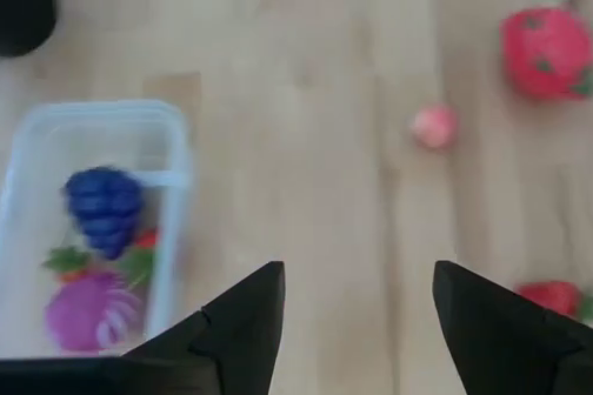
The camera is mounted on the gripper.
What would it take, sideways and vertically, for the arm to point at the red toy strawberry near (548, 42)?
Right 0.12 m, then up 0.08 m.
Where do I need to move, side to side and up and down, to be pointing at the purple fruit near (93, 313)?
Left 0.15 m, then down 0.08 m.
How far does the arm still need to advance before the fingertips are even with the purple fruit near (93, 313)?
Around 0.10 m.
Project the fingertip-to-red toy strawberry near (548, 42) vector onto the approach axis: how long is it?
Around 0.16 m.
